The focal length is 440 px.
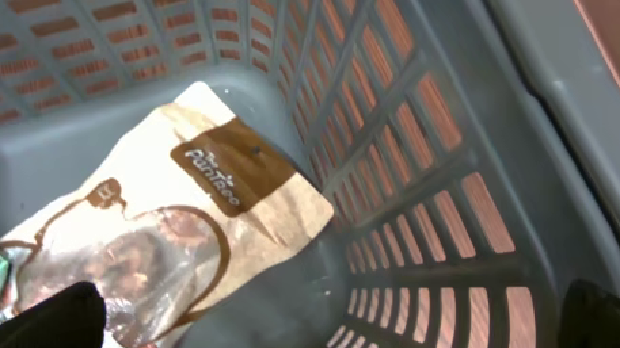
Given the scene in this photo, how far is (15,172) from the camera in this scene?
1.078ft

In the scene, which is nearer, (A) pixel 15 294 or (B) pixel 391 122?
(B) pixel 391 122

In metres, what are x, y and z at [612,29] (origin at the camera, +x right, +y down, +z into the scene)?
(0.310, -0.149, 0.433)

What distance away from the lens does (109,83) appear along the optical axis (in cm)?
31.4

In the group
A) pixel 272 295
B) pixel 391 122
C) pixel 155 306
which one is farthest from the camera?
pixel 272 295

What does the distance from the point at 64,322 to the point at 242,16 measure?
9.25 inches

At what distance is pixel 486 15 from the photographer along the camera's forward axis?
0.102 m

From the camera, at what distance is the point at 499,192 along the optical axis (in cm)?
11.9

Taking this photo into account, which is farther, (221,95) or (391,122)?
(221,95)

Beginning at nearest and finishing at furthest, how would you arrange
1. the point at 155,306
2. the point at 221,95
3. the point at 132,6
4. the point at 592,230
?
1. the point at 592,230
2. the point at 132,6
3. the point at 155,306
4. the point at 221,95

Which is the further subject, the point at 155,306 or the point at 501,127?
the point at 155,306

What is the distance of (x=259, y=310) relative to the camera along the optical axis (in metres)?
0.314

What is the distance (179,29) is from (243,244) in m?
0.147

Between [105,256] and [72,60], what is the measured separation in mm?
128

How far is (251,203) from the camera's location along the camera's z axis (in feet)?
0.982

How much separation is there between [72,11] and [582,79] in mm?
254

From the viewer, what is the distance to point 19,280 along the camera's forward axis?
287mm

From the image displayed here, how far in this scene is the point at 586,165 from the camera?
91 millimetres

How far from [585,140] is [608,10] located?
1.476ft

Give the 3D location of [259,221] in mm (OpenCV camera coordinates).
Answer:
(-33, 31, 296)

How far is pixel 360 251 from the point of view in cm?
27.5

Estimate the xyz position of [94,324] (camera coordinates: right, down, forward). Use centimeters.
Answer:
(-4.7, 3.2, 9.7)
